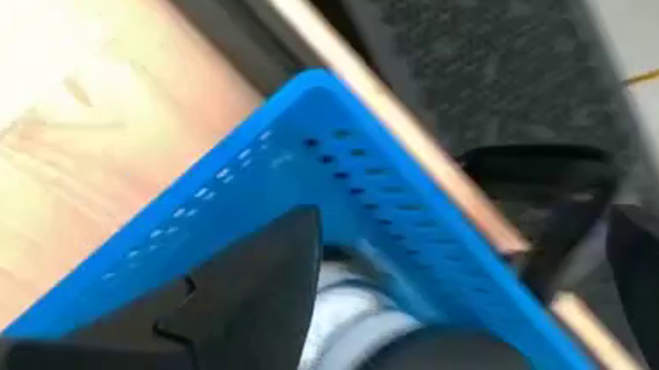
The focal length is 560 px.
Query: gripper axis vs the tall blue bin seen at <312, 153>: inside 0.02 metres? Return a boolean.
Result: false
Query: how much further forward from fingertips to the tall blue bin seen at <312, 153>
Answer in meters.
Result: 0.069
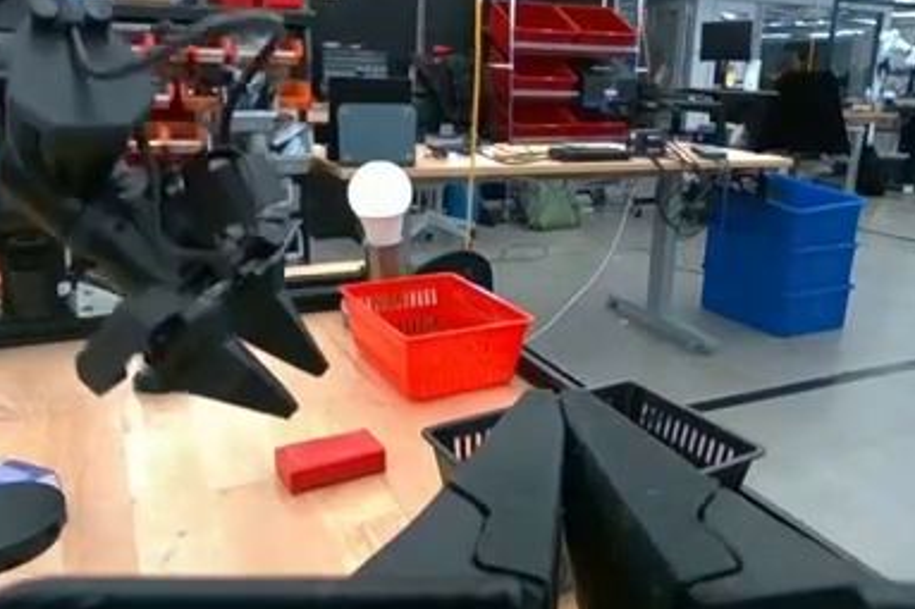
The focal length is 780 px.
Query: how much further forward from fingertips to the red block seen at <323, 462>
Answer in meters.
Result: 0.306
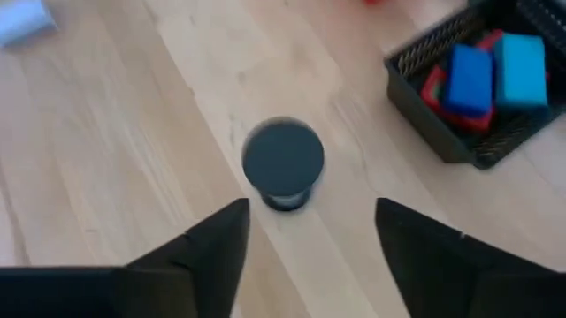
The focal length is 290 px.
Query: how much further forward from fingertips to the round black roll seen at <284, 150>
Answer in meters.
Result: 0.057
